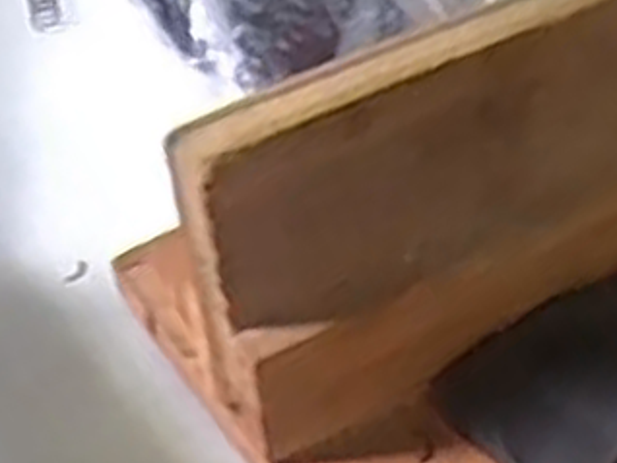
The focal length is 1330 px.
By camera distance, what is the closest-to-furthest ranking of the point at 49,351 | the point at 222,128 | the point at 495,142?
the point at 222,128
the point at 495,142
the point at 49,351

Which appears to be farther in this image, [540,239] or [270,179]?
[540,239]

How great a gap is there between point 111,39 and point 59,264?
0.419 ft

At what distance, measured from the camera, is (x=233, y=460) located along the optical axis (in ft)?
1.44

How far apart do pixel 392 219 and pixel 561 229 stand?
0.07 m

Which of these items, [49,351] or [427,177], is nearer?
[427,177]

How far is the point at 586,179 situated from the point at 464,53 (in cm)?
7.9

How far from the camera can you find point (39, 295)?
49.9 centimetres

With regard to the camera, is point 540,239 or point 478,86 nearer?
point 478,86

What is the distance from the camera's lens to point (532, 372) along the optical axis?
1.379 ft

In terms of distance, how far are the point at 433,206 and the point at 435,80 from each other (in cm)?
4.6

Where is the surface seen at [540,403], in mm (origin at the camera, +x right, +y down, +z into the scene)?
(73, 54, 411)

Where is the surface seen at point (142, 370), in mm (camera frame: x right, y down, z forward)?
(-58, 49, 472)

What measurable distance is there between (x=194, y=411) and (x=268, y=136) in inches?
5.27

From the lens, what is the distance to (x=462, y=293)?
0.42 m

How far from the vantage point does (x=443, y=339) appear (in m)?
0.42

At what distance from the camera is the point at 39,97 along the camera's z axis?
0.57m

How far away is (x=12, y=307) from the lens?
497 mm

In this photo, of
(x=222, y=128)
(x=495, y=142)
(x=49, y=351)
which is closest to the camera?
(x=222, y=128)

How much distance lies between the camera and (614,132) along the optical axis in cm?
42.4

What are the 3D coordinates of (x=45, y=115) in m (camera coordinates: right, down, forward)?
(-0.108, -0.048, 0.561)

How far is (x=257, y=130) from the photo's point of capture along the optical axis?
1.175 feet

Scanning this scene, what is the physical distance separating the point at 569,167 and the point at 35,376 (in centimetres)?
20.1
